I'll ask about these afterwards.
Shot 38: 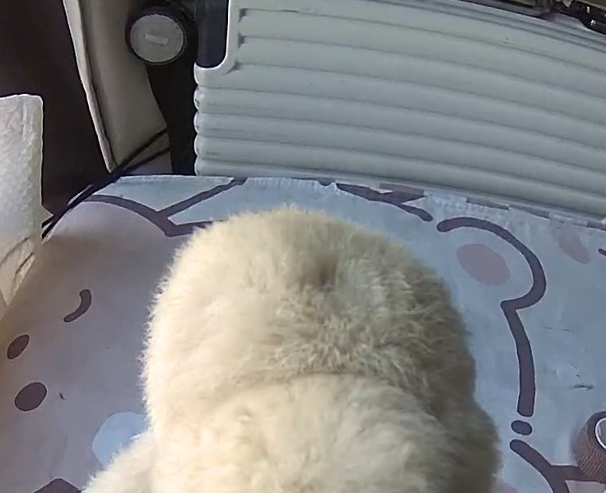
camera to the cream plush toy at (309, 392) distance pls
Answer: 10.4 cm
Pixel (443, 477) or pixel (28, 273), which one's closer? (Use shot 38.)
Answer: Pixel (443, 477)
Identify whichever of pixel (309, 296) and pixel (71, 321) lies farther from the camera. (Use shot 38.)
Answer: Pixel (71, 321)
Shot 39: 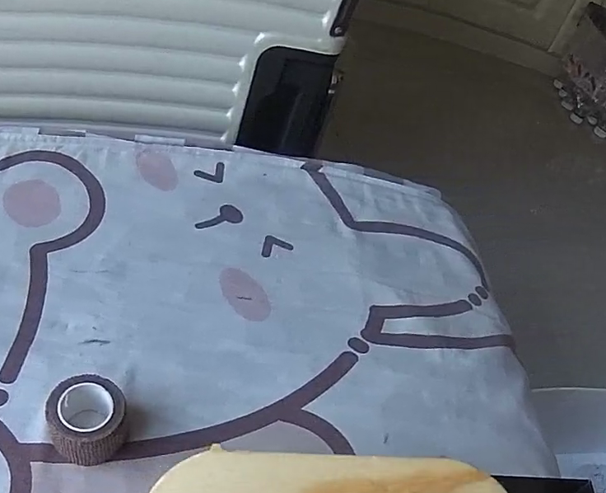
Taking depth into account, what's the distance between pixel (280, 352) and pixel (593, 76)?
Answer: 115.4 cm
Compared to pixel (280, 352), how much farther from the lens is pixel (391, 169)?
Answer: 52.7 cm
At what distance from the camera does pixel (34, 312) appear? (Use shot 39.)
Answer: 36.0 cm
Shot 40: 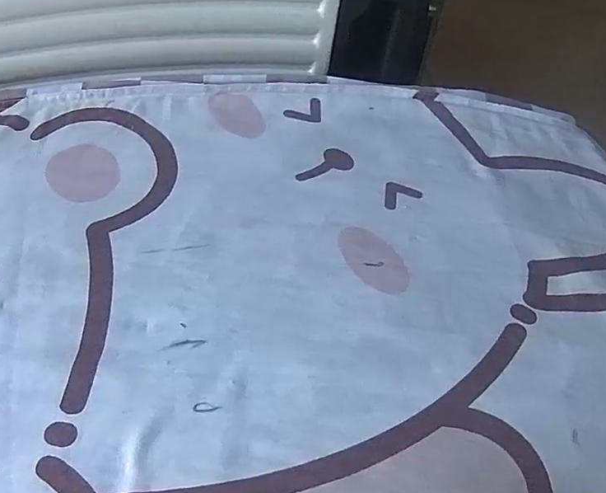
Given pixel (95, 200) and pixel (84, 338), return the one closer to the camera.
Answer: Pixel (84, 338)
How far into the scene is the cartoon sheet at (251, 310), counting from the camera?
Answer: 29.1 cm
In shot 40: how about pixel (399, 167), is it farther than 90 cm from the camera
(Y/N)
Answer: N
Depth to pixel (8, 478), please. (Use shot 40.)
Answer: 22.3 cm
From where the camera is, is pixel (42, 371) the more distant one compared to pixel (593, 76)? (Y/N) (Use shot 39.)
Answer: N
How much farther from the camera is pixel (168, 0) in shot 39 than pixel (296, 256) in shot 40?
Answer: 11.5 cm
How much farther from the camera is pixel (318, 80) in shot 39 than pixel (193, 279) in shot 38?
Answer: 38.0 cm
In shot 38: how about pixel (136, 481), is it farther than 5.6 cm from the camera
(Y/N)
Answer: Y
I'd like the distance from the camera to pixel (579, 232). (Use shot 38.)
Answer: 54.2 cm
